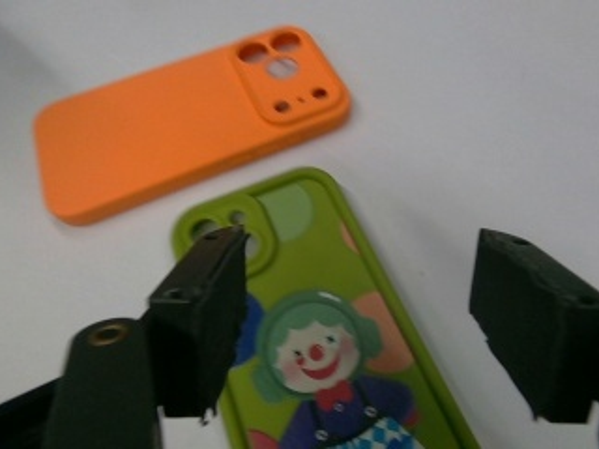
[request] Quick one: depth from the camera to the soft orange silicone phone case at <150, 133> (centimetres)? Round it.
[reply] approximately 20 centimetres
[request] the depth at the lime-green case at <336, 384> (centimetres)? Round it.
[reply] approximately 14 centimetres
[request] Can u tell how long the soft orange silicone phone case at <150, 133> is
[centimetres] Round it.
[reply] approximately 15 centimetres
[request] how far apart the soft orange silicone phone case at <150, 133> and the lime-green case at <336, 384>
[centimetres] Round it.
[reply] approximately 15 centimetres
